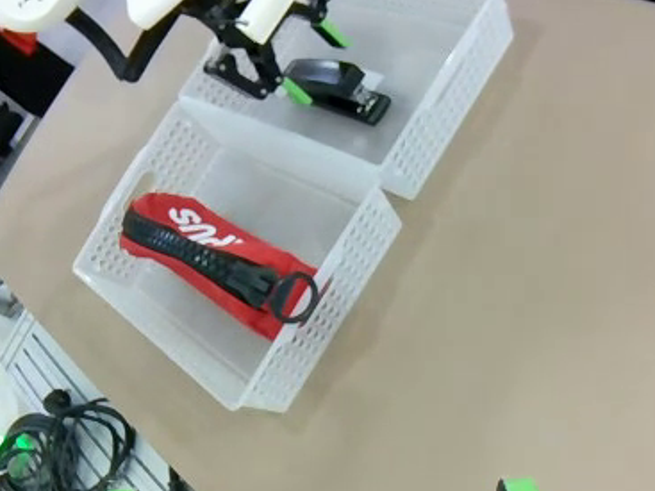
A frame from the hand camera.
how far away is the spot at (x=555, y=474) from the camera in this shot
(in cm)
approximately 40.9 centimetres

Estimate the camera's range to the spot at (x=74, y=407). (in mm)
approximately 837 millimetres

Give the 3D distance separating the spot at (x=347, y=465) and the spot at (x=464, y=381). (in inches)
approximately 4.5 inches

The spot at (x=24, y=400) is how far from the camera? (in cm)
approximately 93.0 centimetres

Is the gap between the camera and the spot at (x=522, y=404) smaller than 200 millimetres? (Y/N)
N

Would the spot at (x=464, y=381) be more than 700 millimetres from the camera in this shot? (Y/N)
N

